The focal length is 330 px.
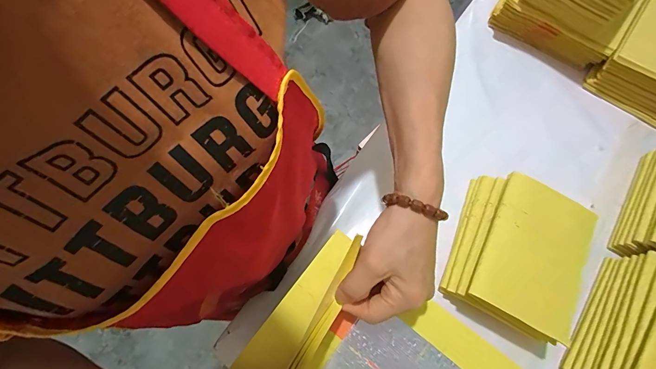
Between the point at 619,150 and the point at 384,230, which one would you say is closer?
the point at 384,230

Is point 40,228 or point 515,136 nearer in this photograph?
point 40,228

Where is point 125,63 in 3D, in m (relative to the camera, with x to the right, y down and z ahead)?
(-0.086, -0.051, 0.141)

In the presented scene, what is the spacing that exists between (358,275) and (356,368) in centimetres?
10.6

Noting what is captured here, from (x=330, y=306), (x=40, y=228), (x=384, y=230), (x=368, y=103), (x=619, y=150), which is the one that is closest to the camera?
(x=40, y=228)

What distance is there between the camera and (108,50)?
135 millimetres

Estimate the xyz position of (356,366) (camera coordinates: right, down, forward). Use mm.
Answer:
(25, 160, 292)

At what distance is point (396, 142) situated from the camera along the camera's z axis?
0.274 metres

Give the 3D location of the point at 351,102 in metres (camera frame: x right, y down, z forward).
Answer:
(0.112, -0.383, 1.558)

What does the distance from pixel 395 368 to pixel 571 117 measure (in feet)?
1.491

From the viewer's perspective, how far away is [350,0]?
240 millimetres

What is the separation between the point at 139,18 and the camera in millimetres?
137

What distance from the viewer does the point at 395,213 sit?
0.807 ft

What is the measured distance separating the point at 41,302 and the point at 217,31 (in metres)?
0.158

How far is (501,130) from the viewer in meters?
0.525

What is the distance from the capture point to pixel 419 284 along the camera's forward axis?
237mm

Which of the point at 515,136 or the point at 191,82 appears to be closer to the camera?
the point at 191,82

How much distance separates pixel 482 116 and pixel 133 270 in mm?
527

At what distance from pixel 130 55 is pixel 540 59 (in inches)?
23.31

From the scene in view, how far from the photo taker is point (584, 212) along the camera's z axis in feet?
1.278

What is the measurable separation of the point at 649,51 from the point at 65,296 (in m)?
0.861

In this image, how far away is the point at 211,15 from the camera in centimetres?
15.5

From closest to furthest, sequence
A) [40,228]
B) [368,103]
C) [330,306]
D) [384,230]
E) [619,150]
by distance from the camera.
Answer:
[40,228], [384,230], [330,306], [619,150], [368,103]
